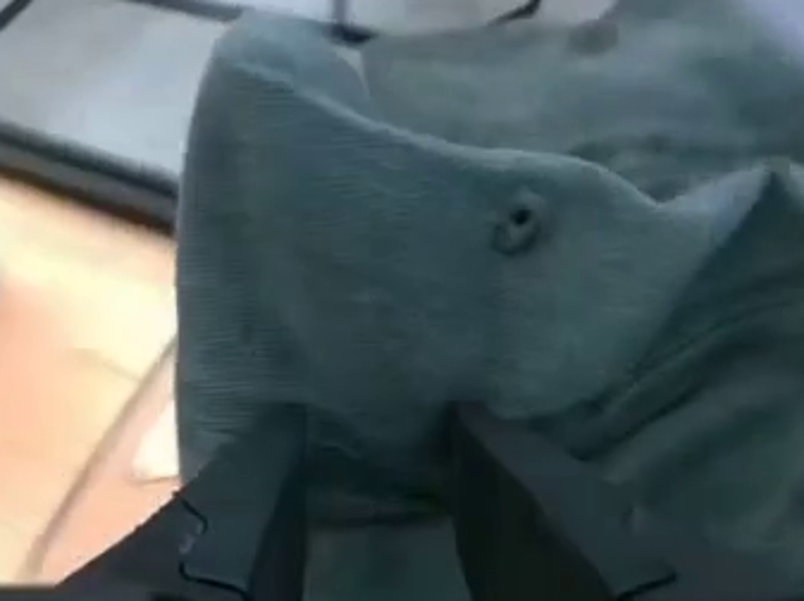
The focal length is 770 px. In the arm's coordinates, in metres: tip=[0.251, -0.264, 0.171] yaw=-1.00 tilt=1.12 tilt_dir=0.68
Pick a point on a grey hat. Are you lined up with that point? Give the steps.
Grey hat: at (485, 275)
Going straight down, the gripper lands at: (371, 433)
Offset right in the image ≈ 0.019 m
Offset up in the image ≈ 0.019 m
Image right, in the arm's axes = (cos(yaw), sin(yaw)) = (cos(-1.00), sin(-1.00)) = (0.540, -0.841)
Image up, in the arm's axes = (-sin(yaw), cos(yaw)) = (0.841, 0.540)
Move = offset right × image right + offset up × image up = 0.019 × (0.540, -0.841) + 0.019 × (0.841, 0.540) = (0.026, -0.006) m
Goal = tip + move = (0.251, -0.264) + (0.026, -0.006) = (0.277, -0.270) m
Length of the move = √(0.026² + (-0.006)²) = 0.027 m
Lined up (within 0.02 m)? 0.027 ≥ 0.02, so no
